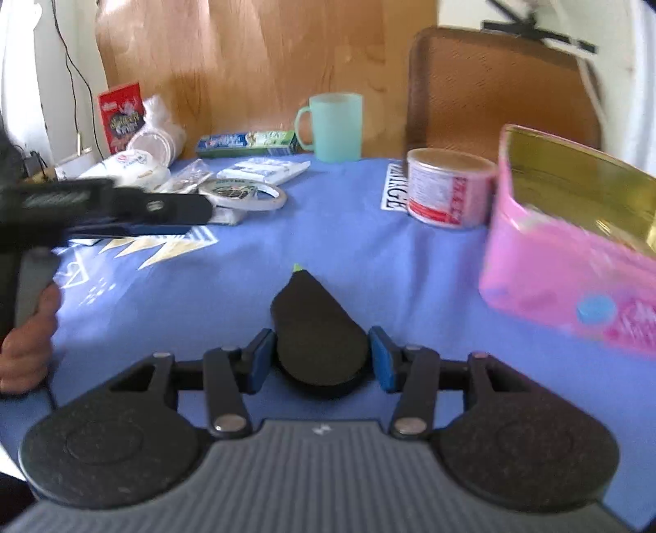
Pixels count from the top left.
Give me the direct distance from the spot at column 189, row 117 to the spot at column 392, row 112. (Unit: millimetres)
424
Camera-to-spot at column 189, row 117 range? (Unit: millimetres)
562
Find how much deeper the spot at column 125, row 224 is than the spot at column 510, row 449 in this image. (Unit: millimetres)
87
